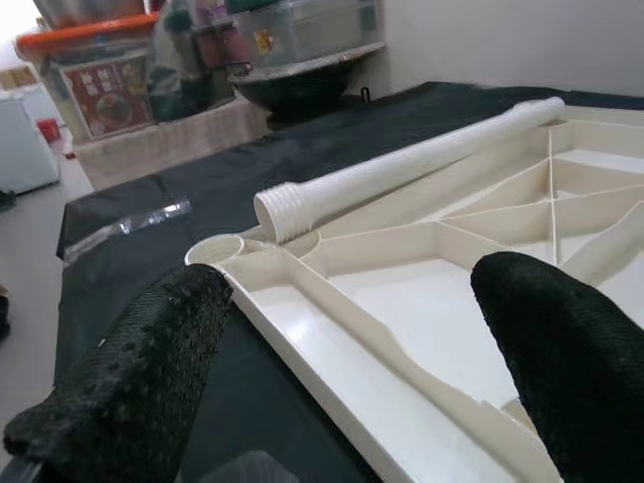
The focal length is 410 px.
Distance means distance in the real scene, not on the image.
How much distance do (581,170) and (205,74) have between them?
1095 mm

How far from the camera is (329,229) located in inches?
13.87

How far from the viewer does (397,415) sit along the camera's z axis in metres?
0.21

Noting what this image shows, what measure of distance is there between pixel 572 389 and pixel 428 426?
0.15 metres

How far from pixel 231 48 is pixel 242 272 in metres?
1.06

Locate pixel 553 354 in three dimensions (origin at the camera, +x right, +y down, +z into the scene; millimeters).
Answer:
(41, 20, 72)

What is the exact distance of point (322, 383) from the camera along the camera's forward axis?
0.688ft

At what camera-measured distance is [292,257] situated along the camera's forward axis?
1.063 feet

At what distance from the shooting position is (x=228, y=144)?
1.22 meters

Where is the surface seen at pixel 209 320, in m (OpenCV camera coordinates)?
(-0.024, 0.017, 0.089)

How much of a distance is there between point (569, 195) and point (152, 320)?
403 millimetres

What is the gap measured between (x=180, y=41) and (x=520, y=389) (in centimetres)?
125.3

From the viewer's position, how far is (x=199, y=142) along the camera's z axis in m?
1.18

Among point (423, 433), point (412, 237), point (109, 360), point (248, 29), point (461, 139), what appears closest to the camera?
point (109, 360)

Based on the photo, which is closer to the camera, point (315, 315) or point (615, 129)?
point (315, 315)

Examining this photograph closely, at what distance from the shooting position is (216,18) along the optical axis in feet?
3.82

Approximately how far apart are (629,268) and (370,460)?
214mm

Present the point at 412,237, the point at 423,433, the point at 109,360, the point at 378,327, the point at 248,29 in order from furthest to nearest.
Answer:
the point at 248,29
the point at 412,237
the point at 378,327
the point at 423,433
the point at 109,360

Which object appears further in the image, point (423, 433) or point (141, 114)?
point (141, 114)

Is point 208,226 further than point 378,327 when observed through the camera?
Yes

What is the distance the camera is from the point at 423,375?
0.22 m

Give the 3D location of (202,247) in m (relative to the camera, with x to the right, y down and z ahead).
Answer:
(-0.106, 0.003, 0.364)

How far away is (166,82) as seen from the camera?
1102 mm
